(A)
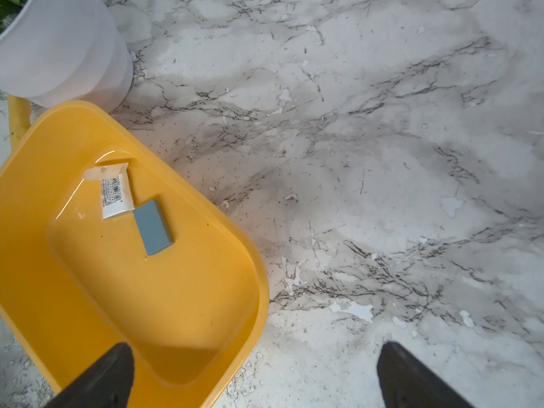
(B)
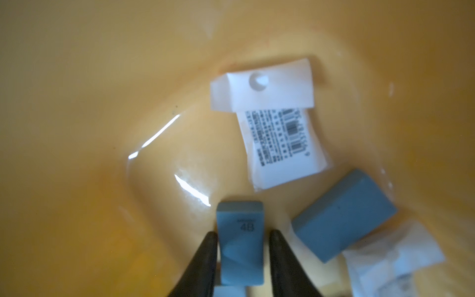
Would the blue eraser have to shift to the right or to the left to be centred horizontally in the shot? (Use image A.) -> right
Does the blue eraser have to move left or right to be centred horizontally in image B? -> left
